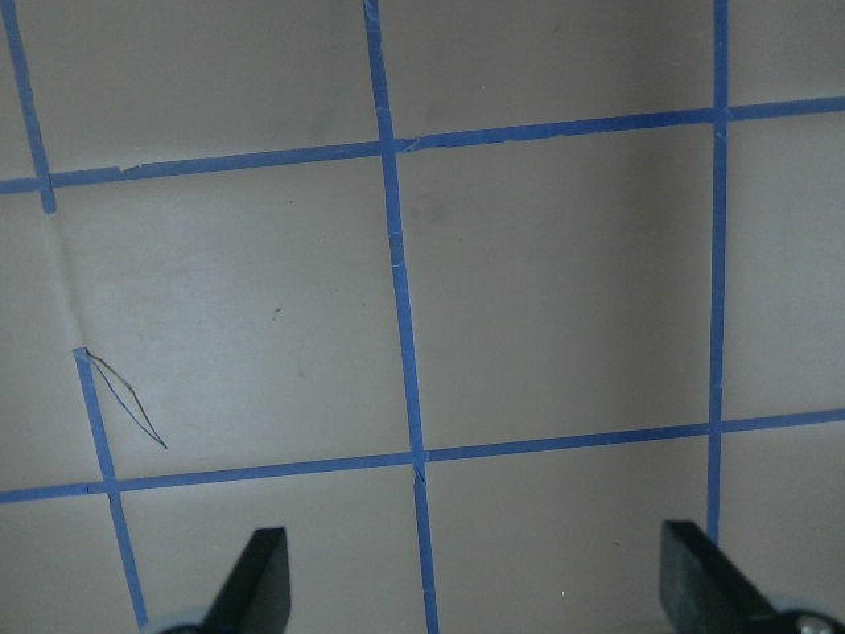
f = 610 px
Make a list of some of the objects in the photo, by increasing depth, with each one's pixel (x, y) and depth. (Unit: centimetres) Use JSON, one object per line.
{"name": "blue tape", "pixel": [721, 19], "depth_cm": 42.3}
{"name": "blue tape", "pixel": [378, 71], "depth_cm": 42.5}
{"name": "blue tape", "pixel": [37, 149], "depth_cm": 42.9}
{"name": "blue tape", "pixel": [13, 185], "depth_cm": 43.5}
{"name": "blue tape", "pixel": [227, 163], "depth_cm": 43.6}
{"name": "blue tape", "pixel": [541, 131], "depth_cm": 43.7}
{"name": "blue tape", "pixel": [824, 105], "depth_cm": 43.7}
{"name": "blue tape", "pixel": [31, 494], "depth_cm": 48.9}
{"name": "blue tape", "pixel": [815, 418], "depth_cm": 49.1}

